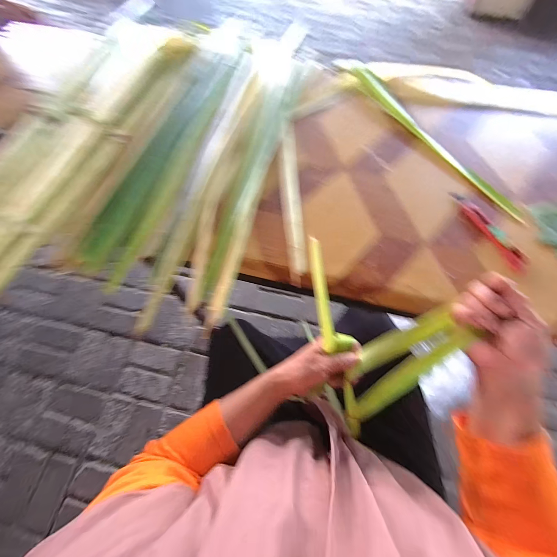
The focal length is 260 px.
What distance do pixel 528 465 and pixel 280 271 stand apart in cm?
36.4

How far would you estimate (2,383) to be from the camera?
39.96 inches

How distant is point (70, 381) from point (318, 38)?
2.754 metres

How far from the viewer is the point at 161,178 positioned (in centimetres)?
48.6

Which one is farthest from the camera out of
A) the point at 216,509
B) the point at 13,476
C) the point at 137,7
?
the point at 13,476

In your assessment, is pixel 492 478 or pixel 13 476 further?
pixel 13 476

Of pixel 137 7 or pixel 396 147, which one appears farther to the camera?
pixel 137 7

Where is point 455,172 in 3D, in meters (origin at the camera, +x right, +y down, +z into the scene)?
(0.340, -0.204, 0.495)

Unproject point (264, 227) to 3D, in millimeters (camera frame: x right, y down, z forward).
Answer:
(-24, -88, 449)

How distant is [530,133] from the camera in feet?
1.777

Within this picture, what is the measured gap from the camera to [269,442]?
319mm

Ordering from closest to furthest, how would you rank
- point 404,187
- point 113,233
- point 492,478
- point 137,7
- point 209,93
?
point 492,478, point 113,233, point 404,187, point 209,93, point 137,7

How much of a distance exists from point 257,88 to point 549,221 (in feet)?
2.072

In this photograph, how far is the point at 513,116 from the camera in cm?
57.1

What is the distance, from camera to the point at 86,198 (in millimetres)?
457

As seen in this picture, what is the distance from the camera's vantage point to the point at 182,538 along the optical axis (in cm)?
18.7

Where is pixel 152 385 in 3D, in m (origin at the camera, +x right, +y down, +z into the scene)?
(-0.498, 0.426, 1.019)

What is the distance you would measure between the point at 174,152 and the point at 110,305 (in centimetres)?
89.8

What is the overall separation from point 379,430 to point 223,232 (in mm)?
430

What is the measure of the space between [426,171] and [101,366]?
1.299 meters

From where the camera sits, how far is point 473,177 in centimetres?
49.4

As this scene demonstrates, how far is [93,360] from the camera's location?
109.9cm

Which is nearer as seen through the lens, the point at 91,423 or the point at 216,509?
the point at 216,509
